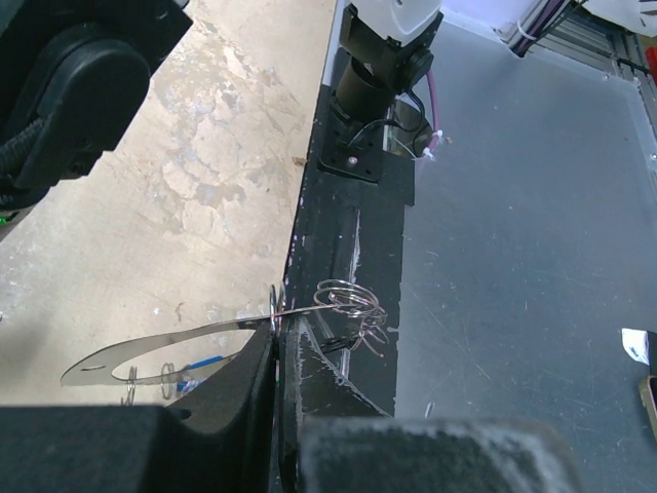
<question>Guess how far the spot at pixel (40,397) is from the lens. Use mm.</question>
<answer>295 mm</answer>
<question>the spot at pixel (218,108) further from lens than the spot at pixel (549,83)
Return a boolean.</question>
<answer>False</answer>
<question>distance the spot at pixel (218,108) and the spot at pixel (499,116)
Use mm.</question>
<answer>381 mm</answer>
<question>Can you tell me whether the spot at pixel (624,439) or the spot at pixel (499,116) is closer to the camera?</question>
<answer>The spot at pixel (624,439)</answer>
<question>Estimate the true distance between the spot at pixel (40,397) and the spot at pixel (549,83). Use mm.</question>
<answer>765 mm</answer>
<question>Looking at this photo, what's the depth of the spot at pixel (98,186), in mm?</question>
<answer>381 mm</answer>
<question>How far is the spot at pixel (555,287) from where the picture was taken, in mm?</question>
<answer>500 mm</answer>
